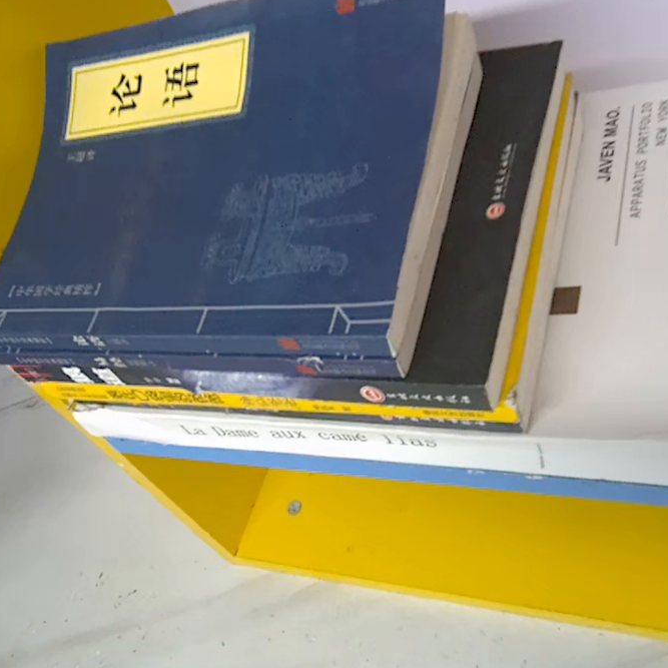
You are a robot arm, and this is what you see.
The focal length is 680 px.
Using column numbers that increase to the right, is the column of the navy book at (251, 130) the smaller number compared with the larger white book at (632, 398)?
Yes.
I want a half-size crop that excludes the larger white book at (632, 398). Which half do I discard, left or right?
Right.
